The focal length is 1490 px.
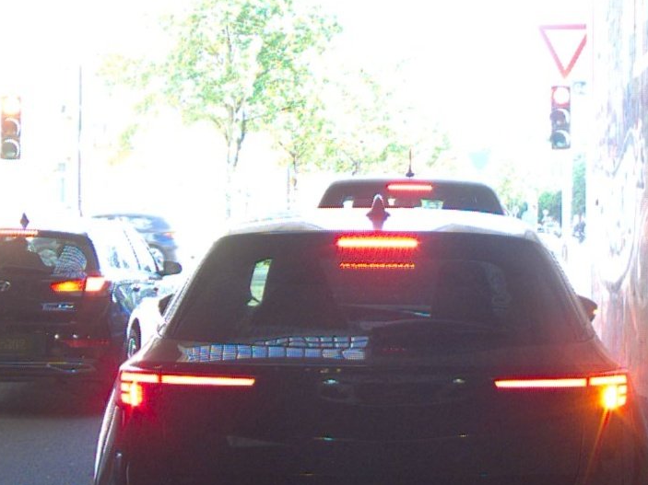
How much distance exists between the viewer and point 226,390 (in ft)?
14.6

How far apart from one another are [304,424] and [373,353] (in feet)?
0.95

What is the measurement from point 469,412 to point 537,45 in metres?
15.8

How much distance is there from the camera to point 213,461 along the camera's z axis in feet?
14.5

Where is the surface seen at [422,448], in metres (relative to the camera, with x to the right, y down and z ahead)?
(0.28, 0.56, 4.23)

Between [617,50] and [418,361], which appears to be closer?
[418,361]

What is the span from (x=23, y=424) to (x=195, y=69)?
163 ft

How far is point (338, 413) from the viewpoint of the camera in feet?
14.1

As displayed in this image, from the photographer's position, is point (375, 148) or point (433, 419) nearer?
point (433, 419)

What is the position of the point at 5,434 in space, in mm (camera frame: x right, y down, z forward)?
(-2222, 1288, 10700)

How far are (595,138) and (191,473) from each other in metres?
11.7

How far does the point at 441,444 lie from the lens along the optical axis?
427 centimetres

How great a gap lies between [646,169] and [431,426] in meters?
8.64

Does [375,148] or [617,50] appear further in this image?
[375,148]

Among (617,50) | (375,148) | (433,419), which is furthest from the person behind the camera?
(375,148)

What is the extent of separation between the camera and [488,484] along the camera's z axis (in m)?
4.32

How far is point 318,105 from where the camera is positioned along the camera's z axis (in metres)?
60.3

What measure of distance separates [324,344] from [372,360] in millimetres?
166

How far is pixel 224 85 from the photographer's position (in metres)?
54.9

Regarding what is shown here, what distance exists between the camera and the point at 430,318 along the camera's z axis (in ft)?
14.3

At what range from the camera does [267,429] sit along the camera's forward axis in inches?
171

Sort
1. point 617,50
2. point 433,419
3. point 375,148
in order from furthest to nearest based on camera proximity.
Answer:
point 375,148 → point 617,50 → point 433,419

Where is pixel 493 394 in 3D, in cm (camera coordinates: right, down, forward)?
(48, 41, 422)
